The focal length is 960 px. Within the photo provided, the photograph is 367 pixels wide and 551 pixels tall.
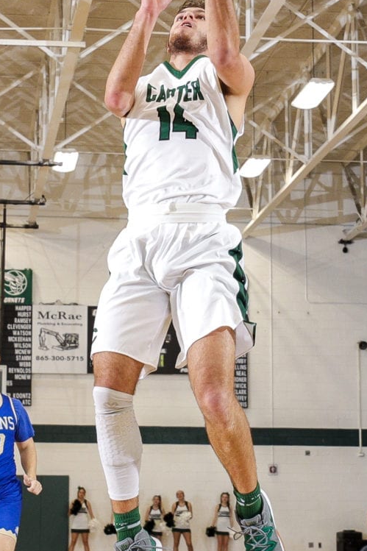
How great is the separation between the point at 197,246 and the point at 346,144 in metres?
18.7

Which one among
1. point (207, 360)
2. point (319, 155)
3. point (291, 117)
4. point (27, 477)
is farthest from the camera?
point (291, 117)

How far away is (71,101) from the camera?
19601mm

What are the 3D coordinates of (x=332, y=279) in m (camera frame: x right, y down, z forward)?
(3.59, 0.09, 23.13)

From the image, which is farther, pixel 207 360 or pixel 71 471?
pixel 71 471

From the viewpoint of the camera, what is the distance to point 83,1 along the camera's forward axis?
40.8 feet

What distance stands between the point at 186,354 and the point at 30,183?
712 inches

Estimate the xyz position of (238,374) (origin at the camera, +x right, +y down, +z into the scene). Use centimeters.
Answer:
(129, 230, 2256)

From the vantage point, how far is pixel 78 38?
44.7ft

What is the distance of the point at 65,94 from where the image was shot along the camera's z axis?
15.1m

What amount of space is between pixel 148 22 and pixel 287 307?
19389 millimetres

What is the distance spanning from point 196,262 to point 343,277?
20.1 m

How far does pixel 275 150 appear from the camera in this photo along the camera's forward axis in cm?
2158

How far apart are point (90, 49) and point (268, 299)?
1036cm

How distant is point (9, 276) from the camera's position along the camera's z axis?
21848 mm

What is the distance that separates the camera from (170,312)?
3613 mm

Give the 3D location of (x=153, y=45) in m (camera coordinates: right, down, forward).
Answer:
(-0.56, -4.24, 17.63)

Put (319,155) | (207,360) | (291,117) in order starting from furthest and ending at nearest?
(291,117) → (319,155) → (207,360)

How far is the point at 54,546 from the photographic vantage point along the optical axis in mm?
20757

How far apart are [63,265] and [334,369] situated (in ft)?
22.3

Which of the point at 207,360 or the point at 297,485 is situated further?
the point at 297,485

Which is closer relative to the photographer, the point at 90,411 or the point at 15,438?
the point at 15,438

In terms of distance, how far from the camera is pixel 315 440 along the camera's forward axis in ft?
73.4
